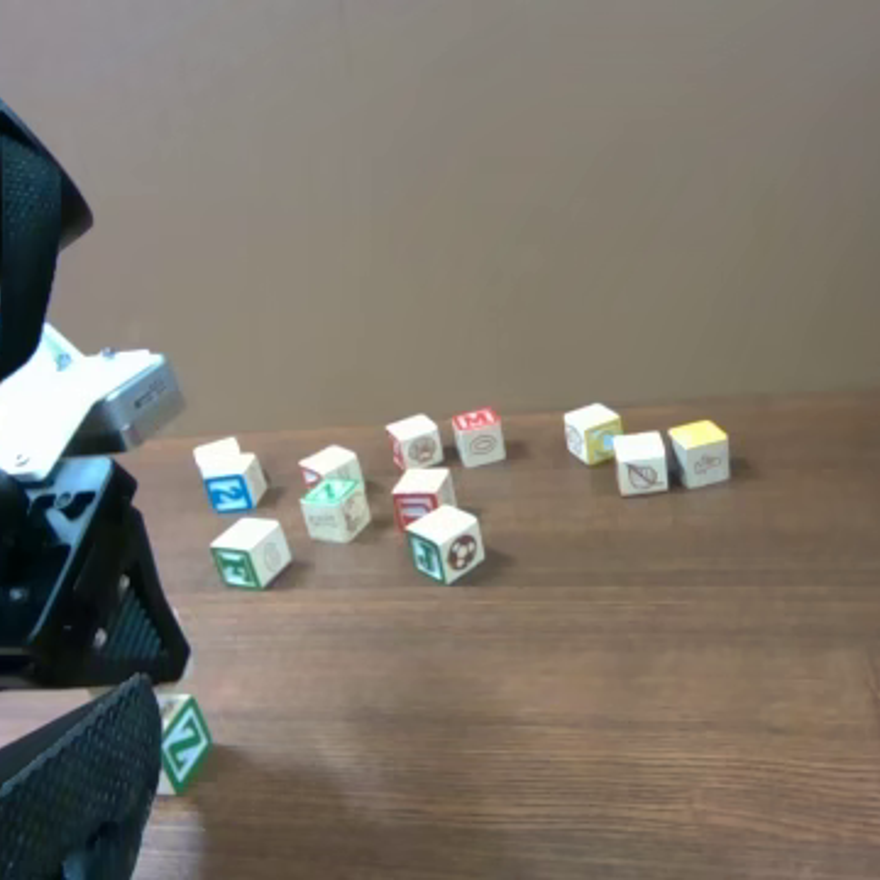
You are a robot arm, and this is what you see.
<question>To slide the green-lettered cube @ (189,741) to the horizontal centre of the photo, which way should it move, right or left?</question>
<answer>Right</answer>
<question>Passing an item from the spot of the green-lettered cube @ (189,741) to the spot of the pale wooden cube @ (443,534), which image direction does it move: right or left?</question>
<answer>Right</answer>
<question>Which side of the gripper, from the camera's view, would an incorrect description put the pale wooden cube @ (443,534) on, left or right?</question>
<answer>Right</answer>
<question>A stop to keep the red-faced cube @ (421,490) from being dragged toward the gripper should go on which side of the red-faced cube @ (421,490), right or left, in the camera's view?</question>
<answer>Right</answer>
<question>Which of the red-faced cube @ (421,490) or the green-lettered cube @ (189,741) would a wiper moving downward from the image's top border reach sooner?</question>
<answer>The red-faced cube</answer>
